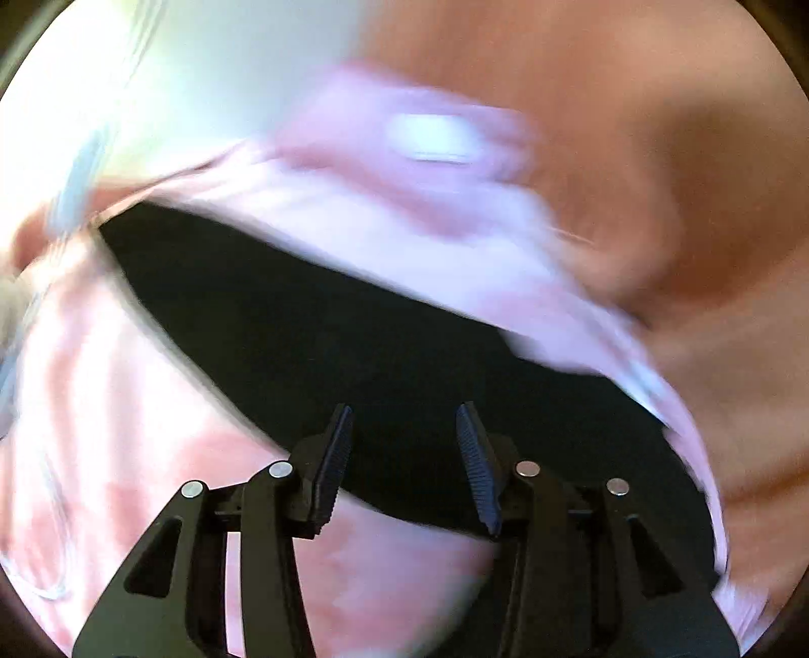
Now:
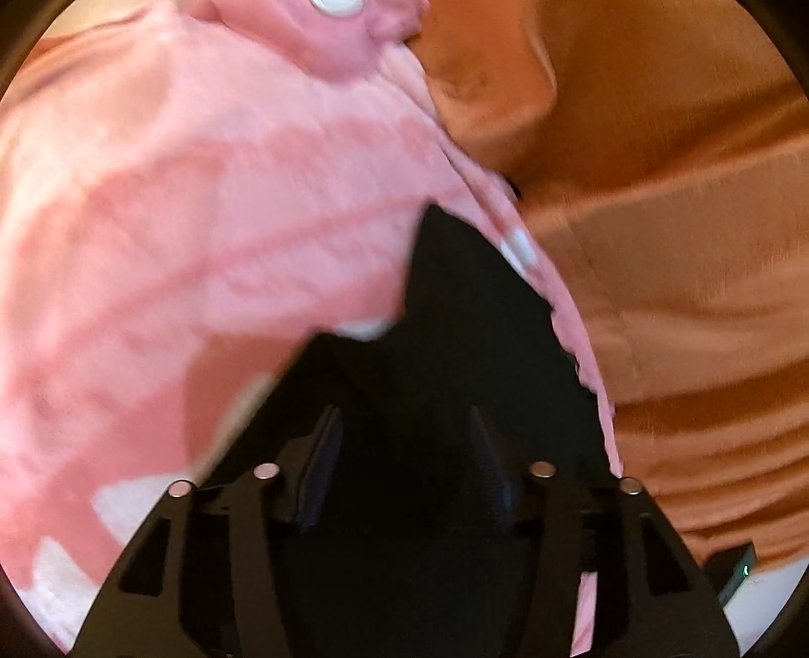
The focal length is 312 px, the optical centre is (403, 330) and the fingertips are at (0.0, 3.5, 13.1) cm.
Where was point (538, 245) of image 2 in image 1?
[665, 381]
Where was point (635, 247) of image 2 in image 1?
[744, 361]
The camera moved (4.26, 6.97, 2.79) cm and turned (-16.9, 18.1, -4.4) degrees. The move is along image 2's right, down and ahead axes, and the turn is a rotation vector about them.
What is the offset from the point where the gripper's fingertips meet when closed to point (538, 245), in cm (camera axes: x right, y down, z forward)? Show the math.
Same point in image 1: (665, 381)
Lens distortion: too large to triangulate
Depth ≈ 29.8 cm
Right of the camera ≈ 14.2 cm
Down from the camera ≈ -9.0 cm
Offset = (right, down, depth) - fingertips = (14.2, -9.0, 29.8) - (0.0, 3.5, 13.1) = (14.2, -12.5, 16.7) cm
Between the fingers? no
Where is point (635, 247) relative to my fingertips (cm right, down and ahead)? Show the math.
Same point in image 1: (744, 361)
Lens distortion: too large to triangulate
Depth ≈ 22.3 cm
Right of the camera ≈ 21.5 cm
Down from the camera ≈ -7.7 cm
Offset = (right, down, depth) - fingertips = (21.5, -7.7, 22.3) - (0.0, 3.5, 13.1) = (21.5, -11.2, 9.2) cm
Between the fingers? no
